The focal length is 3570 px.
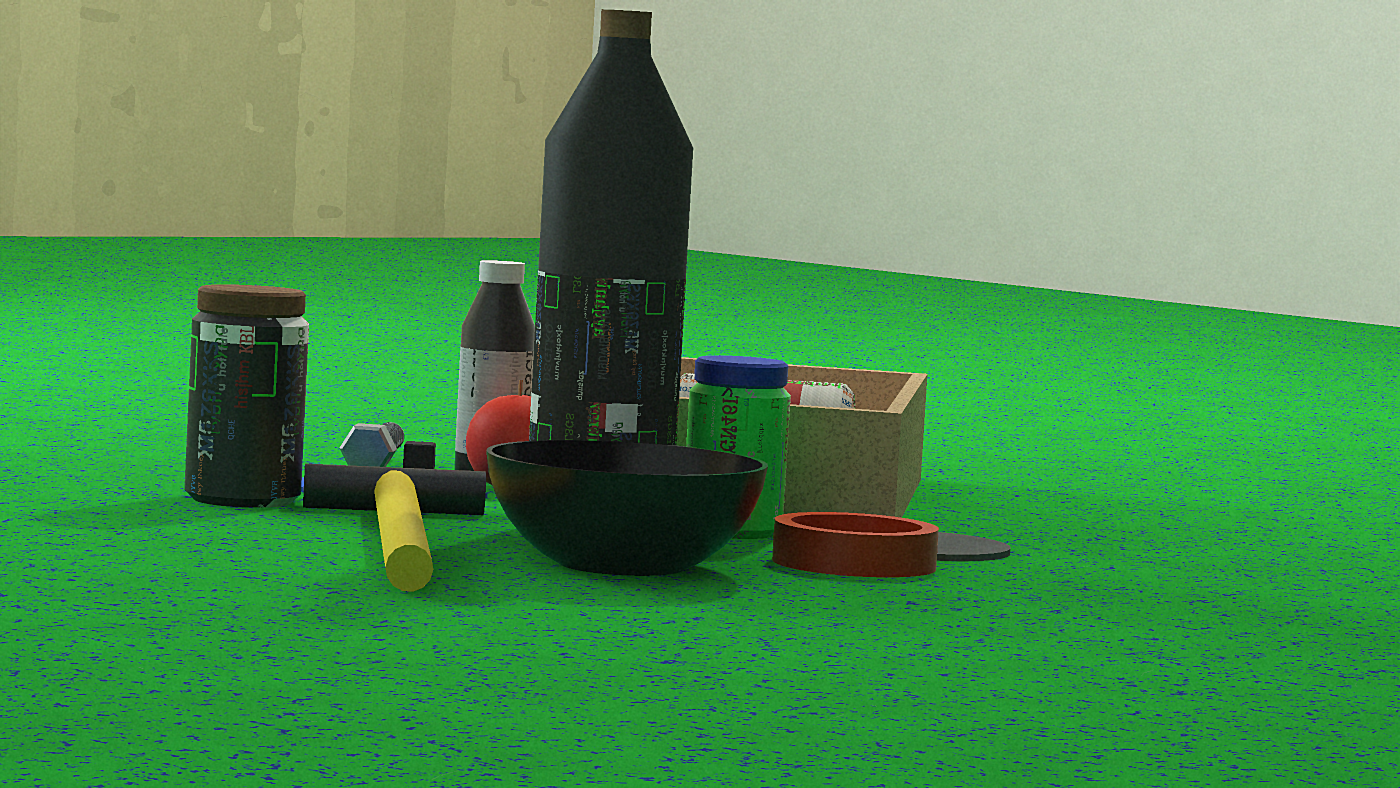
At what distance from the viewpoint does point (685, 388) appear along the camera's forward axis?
233.7cm

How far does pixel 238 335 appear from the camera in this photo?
7.025ft

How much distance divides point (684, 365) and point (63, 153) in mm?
2387

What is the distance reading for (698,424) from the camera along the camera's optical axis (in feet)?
7.033

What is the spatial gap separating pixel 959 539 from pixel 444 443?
20.58 inches

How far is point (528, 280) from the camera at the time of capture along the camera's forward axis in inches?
172.91

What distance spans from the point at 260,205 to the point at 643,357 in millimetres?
2957

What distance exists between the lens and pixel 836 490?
2210 millimetres

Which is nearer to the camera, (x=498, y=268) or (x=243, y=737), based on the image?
(x=243, y=737)

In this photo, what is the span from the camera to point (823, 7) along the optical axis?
510.2 cm

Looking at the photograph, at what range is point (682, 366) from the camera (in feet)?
8.228

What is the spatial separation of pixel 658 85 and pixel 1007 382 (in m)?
1.286

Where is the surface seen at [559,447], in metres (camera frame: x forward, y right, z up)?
(2.059, -0.081, -0.031)

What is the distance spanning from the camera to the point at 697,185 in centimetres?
528.1

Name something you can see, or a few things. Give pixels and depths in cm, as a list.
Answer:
- block (419, 455): 236.7 cm
- bolt (372, 444): 235.5 cm

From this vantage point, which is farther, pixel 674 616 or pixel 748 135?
pixel 748 135

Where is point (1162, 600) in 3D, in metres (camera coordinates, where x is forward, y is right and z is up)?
(1.991, 0.258, -0.115)
